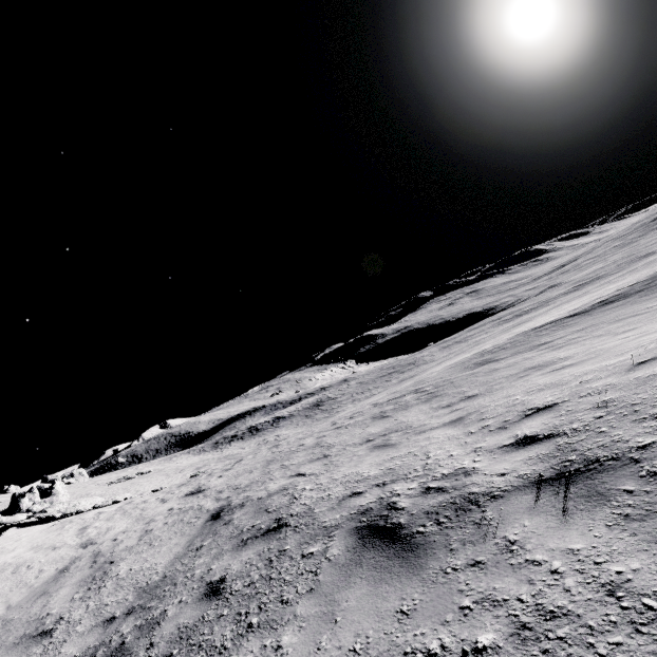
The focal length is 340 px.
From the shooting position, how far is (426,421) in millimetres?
8086

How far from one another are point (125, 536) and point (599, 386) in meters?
11.2

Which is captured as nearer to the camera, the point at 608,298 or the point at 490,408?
the point at 490,408

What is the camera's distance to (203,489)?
11689 millimetres

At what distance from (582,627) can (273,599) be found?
2.68m

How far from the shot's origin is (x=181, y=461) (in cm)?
6193

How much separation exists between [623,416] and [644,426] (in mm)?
384

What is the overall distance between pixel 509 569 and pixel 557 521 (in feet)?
1.61

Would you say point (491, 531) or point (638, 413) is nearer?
point (491, 531)

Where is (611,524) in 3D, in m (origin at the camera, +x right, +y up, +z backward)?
(1.68, -1.17, -1.98)

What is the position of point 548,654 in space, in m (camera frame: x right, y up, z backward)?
(0.98, -1.46, -1.49)

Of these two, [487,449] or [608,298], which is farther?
[608,298]

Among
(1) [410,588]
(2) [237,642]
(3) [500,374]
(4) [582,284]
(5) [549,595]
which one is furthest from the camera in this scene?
(4) [582,284]

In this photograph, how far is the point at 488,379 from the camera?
9.69m

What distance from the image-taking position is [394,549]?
2923mm

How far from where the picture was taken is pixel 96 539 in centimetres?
983

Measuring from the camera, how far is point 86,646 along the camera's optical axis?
4.50m

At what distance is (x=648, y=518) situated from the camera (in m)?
1.90

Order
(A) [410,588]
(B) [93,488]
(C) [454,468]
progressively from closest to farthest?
1. (A) [410,588]
2. (C) [454,468]
3. (B) [93,488]

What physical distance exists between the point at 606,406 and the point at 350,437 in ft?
23.9

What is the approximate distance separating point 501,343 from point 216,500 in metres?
17.3

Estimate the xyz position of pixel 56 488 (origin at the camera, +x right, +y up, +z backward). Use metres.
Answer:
(-31.59, -18.75, -39.36)

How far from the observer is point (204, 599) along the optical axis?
3.99 meters
